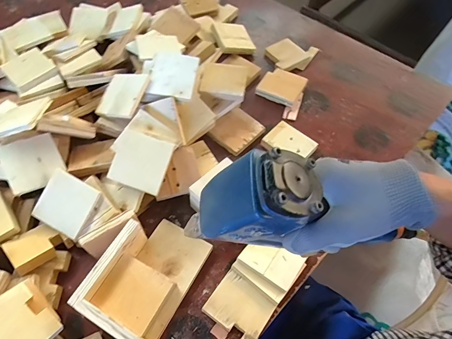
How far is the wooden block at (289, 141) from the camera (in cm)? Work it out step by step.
Opposite edges: (269, 131), (309, 157)
Actual size ~ 9.8 cm
Size in the image = sqrt((309 - 269)**2 + (157 - 131)**2) = 48 px
Focal length ~ 320 px
Distance from the camera = focal length * actual size / size in the image = 320 * 9.8 / 48 = 65.3 cm
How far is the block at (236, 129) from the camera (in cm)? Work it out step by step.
Opposite edges: (220, 118), (251, 144)
Actual size ~ 8.7 cm
Size in the image = sqrt((251 - 220)**2 + (144 - 118)**2) = 40 px
Distance from the camera = focal length * actual size / size in the image = 320 * 8.7 / 40 = 69.6 cm
